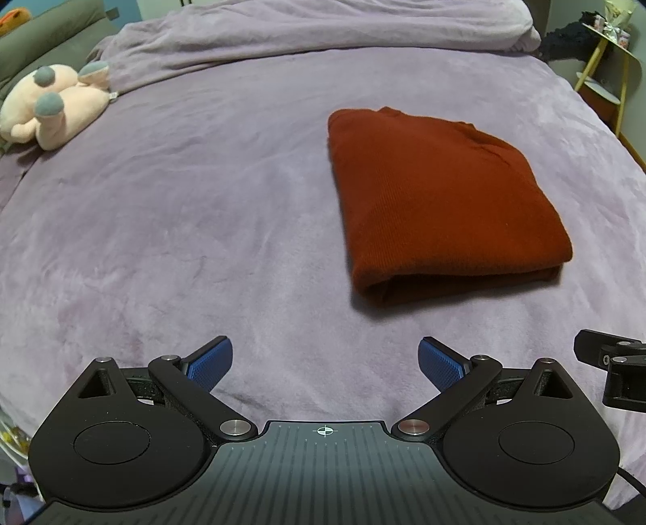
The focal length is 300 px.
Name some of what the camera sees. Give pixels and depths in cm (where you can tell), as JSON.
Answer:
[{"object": "red sweater", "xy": [440, 202], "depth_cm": 23.0}, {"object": "pink plush toy", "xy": [48, 105]}, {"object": "purple blanket", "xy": [181, 226], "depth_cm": 31.8}]

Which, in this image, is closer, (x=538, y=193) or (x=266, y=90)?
(x=538, y=193)

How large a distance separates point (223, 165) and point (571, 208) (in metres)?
0.462

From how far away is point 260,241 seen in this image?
0.292 m

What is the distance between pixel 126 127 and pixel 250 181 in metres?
0.434

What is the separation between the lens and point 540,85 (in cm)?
47.1

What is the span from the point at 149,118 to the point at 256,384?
0.596m

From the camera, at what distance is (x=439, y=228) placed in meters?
0.219

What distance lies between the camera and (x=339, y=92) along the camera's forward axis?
1.514 feet

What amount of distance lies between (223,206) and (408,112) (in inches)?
12.25

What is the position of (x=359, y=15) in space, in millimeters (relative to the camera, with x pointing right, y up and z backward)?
(108, 704, -613)

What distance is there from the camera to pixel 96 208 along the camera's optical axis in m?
0.364

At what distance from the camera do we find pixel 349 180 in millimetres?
277

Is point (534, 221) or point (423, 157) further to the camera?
point (423, 157)

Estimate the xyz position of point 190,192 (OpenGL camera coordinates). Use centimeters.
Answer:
(-16.4, 9.8, -35.0)

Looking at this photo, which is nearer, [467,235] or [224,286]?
[467,235]

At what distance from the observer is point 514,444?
48 millimetres

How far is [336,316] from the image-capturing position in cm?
24.0
